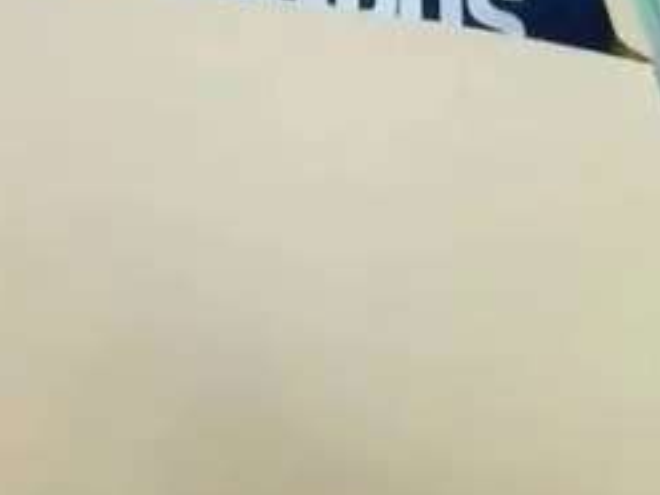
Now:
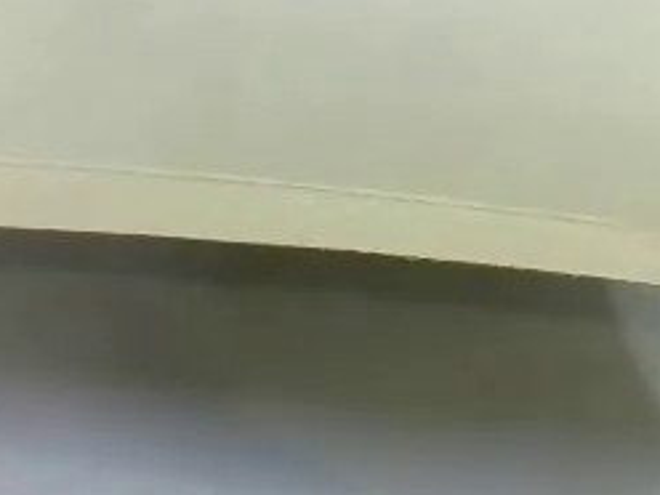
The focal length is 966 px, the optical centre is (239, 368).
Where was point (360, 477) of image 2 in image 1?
out of view
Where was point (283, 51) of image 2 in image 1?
[241, 477]
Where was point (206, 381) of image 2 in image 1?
out of view
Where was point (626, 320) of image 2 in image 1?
out of view
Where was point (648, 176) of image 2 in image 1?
out of view
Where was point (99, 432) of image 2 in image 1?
out of view
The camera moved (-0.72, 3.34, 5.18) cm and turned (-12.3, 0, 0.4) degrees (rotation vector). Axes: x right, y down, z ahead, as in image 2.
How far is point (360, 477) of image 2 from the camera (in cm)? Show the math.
Match in image 1: out of view, so can't triangulate
Depth ≈ 19.1 cm
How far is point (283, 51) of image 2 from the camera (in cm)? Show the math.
Match in image 1: (241, 477)
Lens distortion: too large to triangulate
Depth ≈ 16.3 cm
